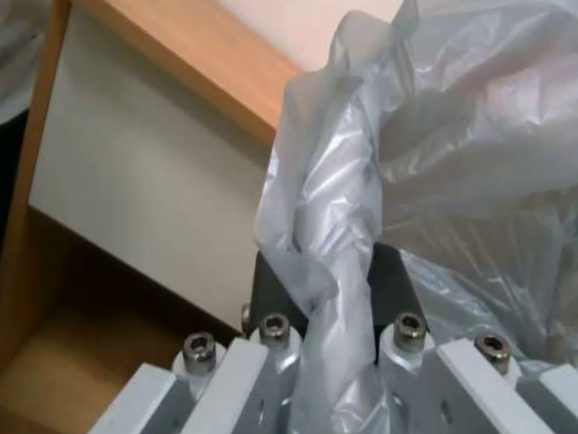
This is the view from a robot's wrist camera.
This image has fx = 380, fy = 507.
How far into the scene is the spot at pixel (79, 318), counting from the camera in m? A rough figure will do.

Close to 0.55m.

Work out how far the spot at pixel (129, 47) is from the camera's viewpoint. I need it in m. A rough figure will do.

It's 0.29m away.

From where this photo was taken, how far away is the spot at pixel (76, 212) in m? A rough figure will do.

Close to 0.34m.

Distance, the spot at pixel (215, 141) to the spot at pixel (79, 318) in m? A rough figure will do.

Roughly 0.38m in a straight line.

is the spot at pixel (129, 284) behind the spot at pixel (243, 204) depth-wise

Yes.

In the actual world, the spot at pixel (129, 284) is how far from the spot at pixel (76, 212) in m? A rough figure will do.

It's about 0.34m.

The spot at pixel (215, 141) is less than 0.69m from camera, true?

Yes.

